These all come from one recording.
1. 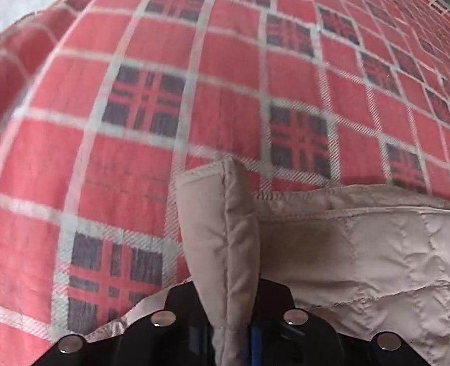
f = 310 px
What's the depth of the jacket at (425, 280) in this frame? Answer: Around 16.8 cm
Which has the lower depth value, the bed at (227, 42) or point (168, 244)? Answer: Point (168, 244)
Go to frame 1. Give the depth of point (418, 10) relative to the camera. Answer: Around 42.2 cm
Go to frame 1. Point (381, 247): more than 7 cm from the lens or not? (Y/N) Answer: Y
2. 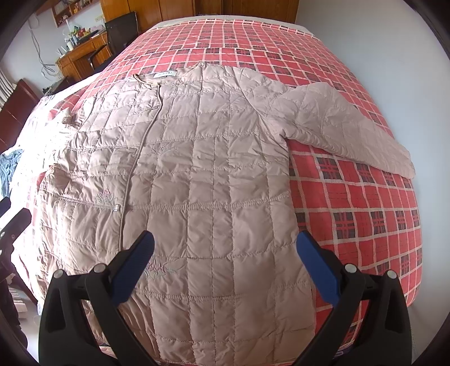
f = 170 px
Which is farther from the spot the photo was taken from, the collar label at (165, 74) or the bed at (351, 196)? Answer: The collar label
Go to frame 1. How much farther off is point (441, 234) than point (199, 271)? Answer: Around 9.5 cm
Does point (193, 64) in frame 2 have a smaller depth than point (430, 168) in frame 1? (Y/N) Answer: N
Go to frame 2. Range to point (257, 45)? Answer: Around 42.5 cm
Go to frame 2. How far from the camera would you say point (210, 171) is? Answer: Around 22.8 cm
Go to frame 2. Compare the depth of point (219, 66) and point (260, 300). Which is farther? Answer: Point (219, 66)
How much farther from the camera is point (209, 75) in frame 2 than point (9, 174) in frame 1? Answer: 19.6 cm
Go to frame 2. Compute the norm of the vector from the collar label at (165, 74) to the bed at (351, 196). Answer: Around 47.1 cm
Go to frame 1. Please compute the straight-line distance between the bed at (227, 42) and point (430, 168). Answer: Around 18.9 cm
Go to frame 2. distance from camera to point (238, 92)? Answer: Around 29.7 cm
